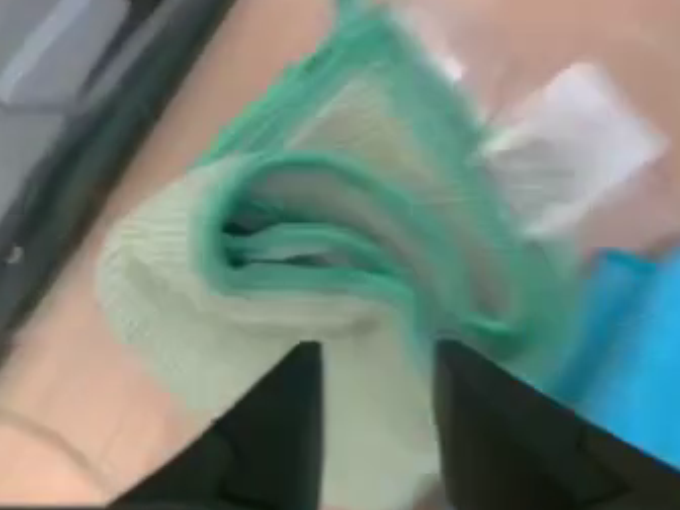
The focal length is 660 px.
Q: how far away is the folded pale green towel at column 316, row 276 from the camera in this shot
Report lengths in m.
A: about 0.125 m
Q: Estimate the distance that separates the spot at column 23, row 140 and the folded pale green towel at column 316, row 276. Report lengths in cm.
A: about 15.5 cm
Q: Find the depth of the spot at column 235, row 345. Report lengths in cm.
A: about 13.2 cm
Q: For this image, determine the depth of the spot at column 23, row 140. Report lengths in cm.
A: about 22.7 cm
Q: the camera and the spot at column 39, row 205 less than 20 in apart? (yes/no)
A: yes
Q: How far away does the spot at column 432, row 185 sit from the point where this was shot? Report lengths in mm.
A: about 132 mm
